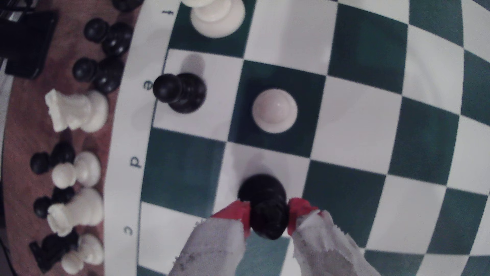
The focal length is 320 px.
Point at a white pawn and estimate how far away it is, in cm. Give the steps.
Position in the image: (274, 110)
Endpoints: (251, 111), (297, 111)
Apparent size = 297 - 251 = 46 px
Physical size ≈ 1.9 cm
Depth = focal length × physical size / apparent size = 320 × 1.9 / 46 = 13.2 cm
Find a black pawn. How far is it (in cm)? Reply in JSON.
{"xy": [181, 91], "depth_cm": 11.5}
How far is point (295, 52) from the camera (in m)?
0.13
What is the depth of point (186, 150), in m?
0.14
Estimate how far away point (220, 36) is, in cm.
13.3
